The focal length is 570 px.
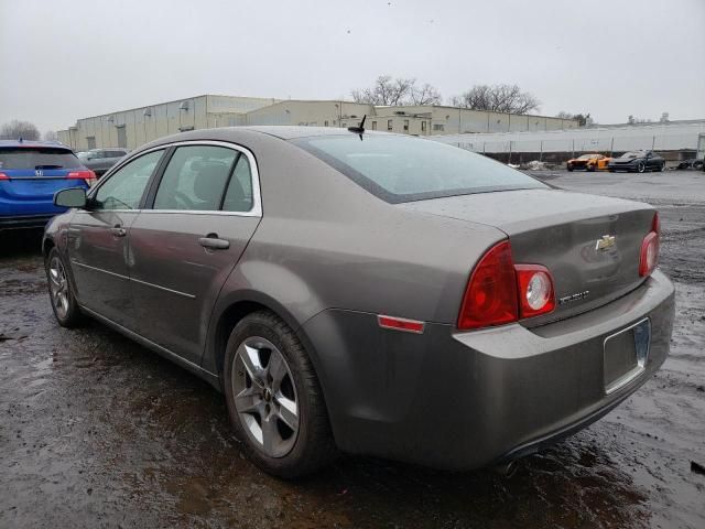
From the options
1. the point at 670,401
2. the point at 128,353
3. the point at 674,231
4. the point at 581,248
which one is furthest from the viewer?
the point at 674,231

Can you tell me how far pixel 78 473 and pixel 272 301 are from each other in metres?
1.21

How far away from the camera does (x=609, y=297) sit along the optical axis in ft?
7.63

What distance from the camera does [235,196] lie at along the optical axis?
2791 millimetres

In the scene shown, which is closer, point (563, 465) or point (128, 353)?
point (563, 465)

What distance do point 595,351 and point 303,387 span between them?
1.10 m

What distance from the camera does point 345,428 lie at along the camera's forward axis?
2.17m

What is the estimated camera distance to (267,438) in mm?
2512

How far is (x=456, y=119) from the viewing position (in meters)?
69.2

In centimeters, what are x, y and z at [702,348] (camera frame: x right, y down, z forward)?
(250, 60, 410)

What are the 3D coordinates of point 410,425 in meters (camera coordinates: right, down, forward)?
(0.20, 0.57, 2.01)

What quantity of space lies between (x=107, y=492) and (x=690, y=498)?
7.96 feet

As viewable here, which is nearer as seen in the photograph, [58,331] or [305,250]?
[305,250]

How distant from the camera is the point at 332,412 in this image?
2.19 m

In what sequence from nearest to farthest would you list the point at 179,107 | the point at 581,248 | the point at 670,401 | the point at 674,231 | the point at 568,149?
1. the point at 581,248
2. the point at 670,401
3. the point at 674,231
4. the point at 568,149
5. the point at 179,107

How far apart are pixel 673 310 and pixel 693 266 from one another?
16.0 feet

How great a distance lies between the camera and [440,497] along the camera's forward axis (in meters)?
2.36

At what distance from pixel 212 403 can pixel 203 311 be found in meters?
0.75

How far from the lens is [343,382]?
212 cm

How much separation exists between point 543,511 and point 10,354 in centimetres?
371

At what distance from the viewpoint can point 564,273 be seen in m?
2.09

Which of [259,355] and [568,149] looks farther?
[568,149]

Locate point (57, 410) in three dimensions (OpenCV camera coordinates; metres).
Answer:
(-1.64, 0.81, 3.20)
